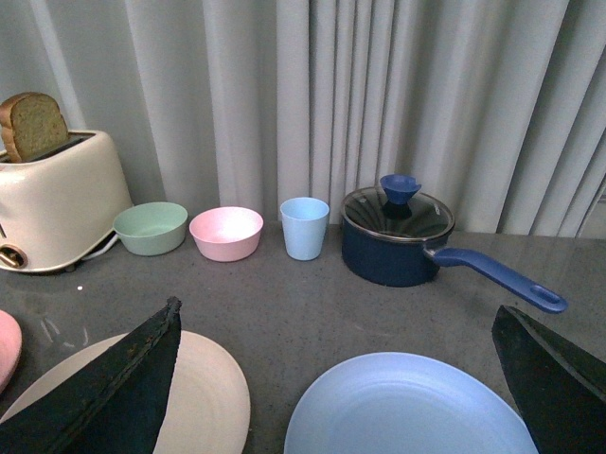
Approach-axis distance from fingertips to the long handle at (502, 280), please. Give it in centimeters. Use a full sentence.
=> The along-axis distance from the fingertips to the long handle at (502, 280) works out to 28cm.
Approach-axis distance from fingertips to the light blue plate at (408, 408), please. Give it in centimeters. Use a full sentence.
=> The along-axis distance from the fingertips to the light blue plate at (408, 408) works out to 16cm.
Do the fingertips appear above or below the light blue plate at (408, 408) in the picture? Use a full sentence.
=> The fingertips appear above the light blue plate at (408, 408) in the picture.
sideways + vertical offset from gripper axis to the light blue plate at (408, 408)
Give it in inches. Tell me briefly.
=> The gripper should go 4in to the right and 11in down.
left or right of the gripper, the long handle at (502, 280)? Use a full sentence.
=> Horizontally, the long handle at (502, 280) is offset from the gripper to the right.
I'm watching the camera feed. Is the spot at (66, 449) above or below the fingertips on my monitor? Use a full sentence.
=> The spot at (66, 449) appears below the fingertips in the image.
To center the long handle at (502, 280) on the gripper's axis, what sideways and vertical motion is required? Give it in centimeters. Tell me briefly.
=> You'd move 22cm to the right and 20cm down.
